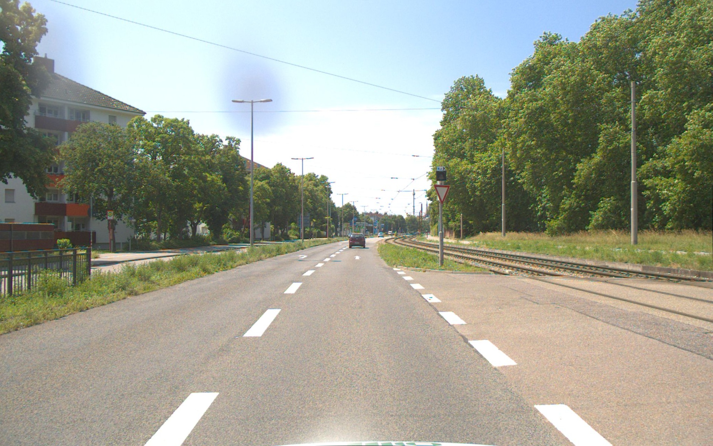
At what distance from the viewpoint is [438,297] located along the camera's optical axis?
44.9 ft

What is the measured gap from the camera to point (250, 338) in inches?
334

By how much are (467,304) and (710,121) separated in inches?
1655

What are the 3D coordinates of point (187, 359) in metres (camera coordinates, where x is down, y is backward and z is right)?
(1.58, -7.12, -2.08)

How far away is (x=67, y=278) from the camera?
14.2 metres

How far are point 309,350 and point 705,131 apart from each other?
4892 cm

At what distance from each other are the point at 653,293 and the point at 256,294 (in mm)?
9335

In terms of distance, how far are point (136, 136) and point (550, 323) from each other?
53.4 meters

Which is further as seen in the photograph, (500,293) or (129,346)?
(500,293)

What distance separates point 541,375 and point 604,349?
4.83 ft

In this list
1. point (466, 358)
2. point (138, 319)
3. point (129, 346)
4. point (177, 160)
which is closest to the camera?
point (466, 358)

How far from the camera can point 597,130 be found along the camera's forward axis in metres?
56.1

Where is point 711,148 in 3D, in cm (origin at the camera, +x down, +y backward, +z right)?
(-497, -4396, 2559)

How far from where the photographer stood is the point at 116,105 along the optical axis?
214 ft

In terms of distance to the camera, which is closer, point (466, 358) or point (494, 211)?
point (466, 358)

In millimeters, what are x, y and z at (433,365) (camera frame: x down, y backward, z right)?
(1566, -6771, 803)

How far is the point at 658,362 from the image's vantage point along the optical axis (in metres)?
6.41

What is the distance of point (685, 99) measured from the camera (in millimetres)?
48410

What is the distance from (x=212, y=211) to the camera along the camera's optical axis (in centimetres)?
7497

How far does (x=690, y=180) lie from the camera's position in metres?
46.1

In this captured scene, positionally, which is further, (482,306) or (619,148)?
(619,148)

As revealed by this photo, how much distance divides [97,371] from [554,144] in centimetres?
5765

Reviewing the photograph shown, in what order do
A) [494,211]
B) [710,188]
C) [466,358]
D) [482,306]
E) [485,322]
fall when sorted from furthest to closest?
[494,211]
[710,188]
[482,306]
[485,322]
[466,358]
